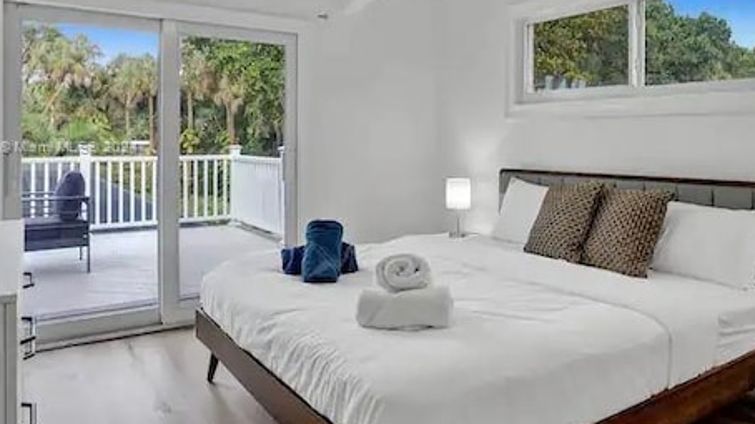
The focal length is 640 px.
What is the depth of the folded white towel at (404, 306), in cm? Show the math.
Edge pixels: (356, 311), (452, 307)
True size ≈ 33.9 cm
Size in the image = √((452 - 356)² + (311 - 307)²) = 96 px
Distance = focal length × true size / size in the image = 640 × 33.9 / 96 = 226.0 cm
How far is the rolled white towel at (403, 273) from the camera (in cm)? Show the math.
Edge pixels: (375, 273), (431, 273)
True size ≈ 21.7 cm
Size in the image = 431 - 375 = 56 px
Distance = focal length × true size / size in the image = 640 × 21.7 / 56 = 248.0 cm
